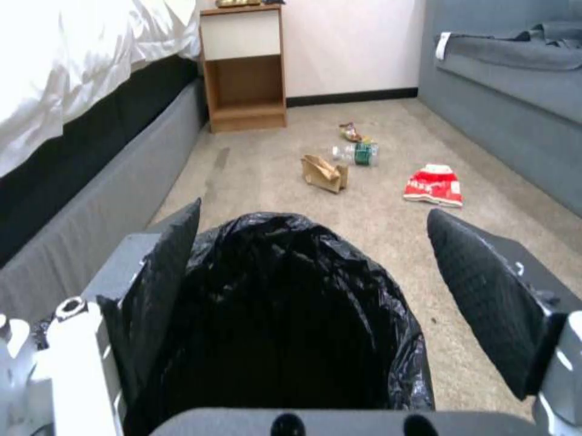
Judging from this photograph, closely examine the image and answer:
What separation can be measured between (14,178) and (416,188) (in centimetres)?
96.5

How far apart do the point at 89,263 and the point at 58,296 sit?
94 millimetres

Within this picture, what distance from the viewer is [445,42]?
1394 mm

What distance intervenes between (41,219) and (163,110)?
2.199 ft

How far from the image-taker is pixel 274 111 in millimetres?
1530

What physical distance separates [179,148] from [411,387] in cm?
113.1

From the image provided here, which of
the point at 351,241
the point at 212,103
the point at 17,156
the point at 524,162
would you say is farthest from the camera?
the point at 212,103

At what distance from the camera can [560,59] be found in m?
0.82

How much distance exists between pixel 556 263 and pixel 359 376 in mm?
676

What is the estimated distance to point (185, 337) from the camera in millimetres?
326

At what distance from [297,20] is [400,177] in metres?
1.01

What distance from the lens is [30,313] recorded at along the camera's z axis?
47.9 cm

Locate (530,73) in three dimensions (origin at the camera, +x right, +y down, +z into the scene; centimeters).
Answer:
(74.4, -33.7, 91.6)

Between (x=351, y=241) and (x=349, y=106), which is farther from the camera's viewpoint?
(x=349, y=106)

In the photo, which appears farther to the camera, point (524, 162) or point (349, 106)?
point (349, 106)

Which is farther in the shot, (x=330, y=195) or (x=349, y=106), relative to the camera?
(x=349, y=106)

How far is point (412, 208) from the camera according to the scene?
90.6 centimetres

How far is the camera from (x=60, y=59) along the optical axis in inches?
20.25

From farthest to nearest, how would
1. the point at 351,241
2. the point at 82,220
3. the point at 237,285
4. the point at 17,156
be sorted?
1. the point at 351,241
2. the point at 82,220
3. the point at 17,156
4. the point at 237,285

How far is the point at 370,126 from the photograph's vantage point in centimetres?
147.8

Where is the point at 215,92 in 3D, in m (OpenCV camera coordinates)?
(-0.406, -0.508, 1.594)

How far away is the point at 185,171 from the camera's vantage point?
118.0cm

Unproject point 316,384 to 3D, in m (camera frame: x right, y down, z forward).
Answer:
(0.030, 0.150, 0.357)
